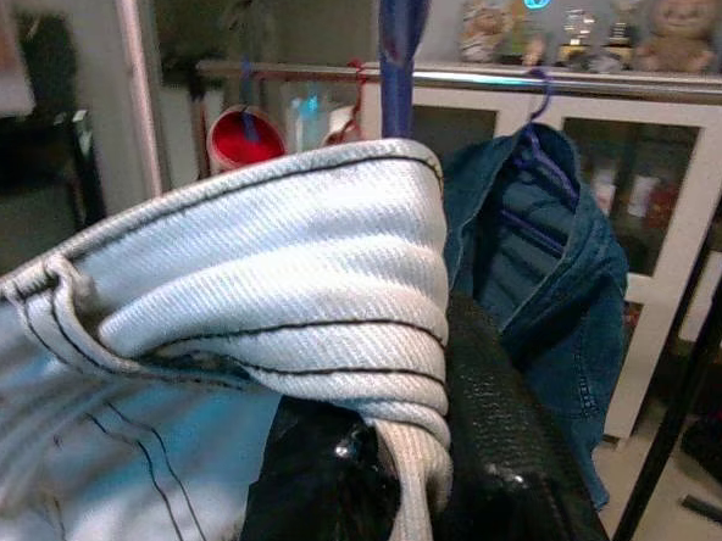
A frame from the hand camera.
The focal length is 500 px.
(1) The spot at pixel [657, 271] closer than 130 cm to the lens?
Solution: yes
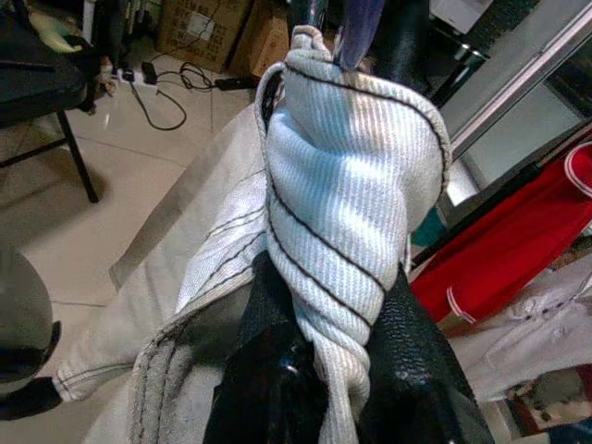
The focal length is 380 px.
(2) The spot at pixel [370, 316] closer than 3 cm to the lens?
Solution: no
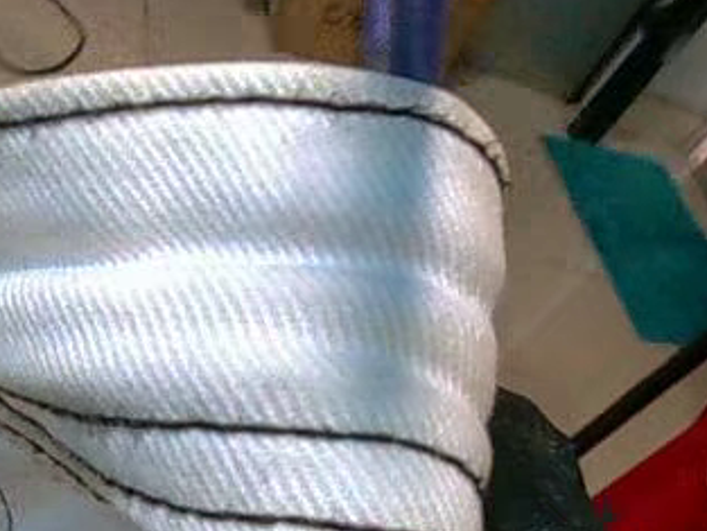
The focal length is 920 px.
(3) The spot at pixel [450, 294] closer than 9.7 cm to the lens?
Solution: yes
